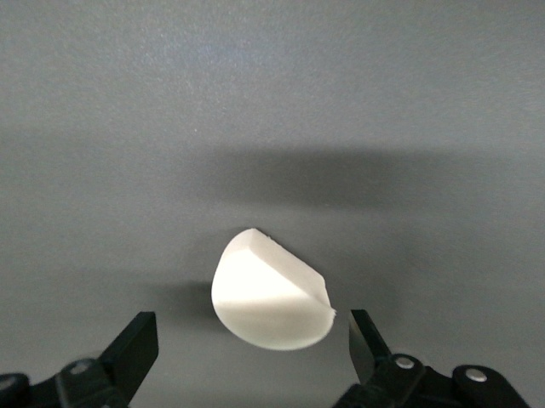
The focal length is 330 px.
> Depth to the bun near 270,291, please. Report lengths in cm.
16
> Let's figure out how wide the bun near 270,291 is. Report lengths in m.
0.06
